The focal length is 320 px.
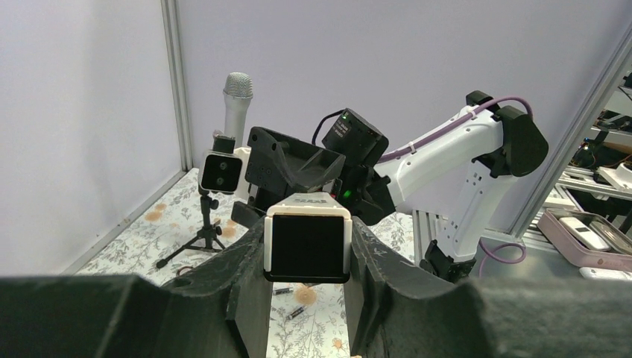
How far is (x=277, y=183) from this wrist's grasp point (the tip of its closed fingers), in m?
0.18

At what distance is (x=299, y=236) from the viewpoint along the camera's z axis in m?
0.11

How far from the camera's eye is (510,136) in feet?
1.47

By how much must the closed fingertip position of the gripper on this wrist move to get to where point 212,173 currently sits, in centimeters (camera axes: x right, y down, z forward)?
(-11.5, -2.9, 20.8)

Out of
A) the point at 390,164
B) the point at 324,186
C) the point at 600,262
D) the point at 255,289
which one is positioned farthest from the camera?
the point at 600,262

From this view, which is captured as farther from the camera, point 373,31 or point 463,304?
point 373,31

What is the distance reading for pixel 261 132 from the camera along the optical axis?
0.31 m

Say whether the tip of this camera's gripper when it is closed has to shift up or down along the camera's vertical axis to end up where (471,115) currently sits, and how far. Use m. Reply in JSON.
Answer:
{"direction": "up", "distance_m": 0.113}

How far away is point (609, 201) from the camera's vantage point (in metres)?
1.25

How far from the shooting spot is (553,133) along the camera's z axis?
77.7 cm

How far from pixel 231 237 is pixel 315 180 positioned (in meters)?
0.59

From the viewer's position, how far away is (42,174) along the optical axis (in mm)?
576

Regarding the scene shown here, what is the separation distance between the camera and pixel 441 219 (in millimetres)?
949

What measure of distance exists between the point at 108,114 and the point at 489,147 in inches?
29.63

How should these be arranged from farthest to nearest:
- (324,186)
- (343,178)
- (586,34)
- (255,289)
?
(586,34)
(343,178)
(324,186)
(255,289)

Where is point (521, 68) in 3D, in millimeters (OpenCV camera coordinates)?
(464, -258, 722)

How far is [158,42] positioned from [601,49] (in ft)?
3.34

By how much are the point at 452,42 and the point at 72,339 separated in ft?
2.75

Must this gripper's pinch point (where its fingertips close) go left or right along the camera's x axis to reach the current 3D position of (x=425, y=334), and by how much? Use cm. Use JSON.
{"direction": "right", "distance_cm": 1.9}

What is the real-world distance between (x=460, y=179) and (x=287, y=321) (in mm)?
601

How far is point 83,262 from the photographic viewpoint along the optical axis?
0.68m

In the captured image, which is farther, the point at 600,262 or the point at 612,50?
the point at 600,262

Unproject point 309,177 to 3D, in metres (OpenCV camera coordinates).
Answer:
(-0.006, -0.004, 0.258)

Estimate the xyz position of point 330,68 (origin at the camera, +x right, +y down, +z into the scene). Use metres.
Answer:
(0.033, -0.287, 0.812)

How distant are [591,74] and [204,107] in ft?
3.18

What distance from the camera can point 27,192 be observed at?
0.56 m

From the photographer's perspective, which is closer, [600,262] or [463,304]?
[463,304]
